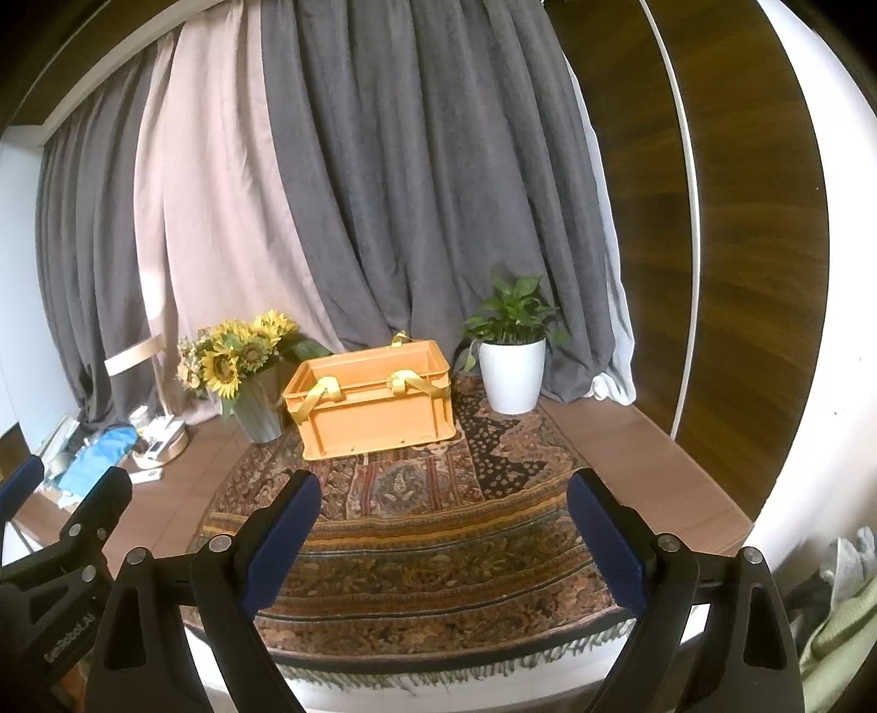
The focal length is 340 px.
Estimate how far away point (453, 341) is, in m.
0.78
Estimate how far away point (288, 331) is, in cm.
65.8
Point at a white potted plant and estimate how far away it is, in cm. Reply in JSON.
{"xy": [512, 367], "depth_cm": 63.7}
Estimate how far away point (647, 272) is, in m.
0.54
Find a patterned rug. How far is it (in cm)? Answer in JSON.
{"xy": [416, 526], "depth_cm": 43.4}
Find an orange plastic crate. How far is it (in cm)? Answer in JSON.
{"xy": [376, 406], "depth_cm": 57.6}
